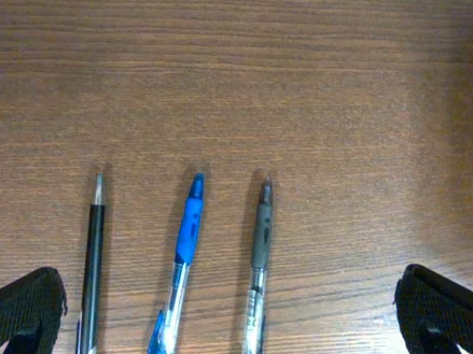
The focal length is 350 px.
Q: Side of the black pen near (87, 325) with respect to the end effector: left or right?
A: left
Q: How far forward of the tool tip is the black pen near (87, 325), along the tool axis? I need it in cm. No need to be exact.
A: around 8 cm
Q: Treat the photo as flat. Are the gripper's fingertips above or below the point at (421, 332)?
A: above
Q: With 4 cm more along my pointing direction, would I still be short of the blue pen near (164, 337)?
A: yep
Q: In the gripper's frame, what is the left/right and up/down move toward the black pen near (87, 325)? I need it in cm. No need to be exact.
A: 9 cm left and 11 cm down
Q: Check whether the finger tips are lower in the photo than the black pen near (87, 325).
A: nope
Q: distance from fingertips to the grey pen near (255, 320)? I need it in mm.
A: around 143 mm
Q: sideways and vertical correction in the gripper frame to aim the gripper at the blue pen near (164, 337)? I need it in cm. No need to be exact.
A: 4 cm left and 12 cm down
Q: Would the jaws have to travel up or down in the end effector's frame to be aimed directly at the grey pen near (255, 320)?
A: down
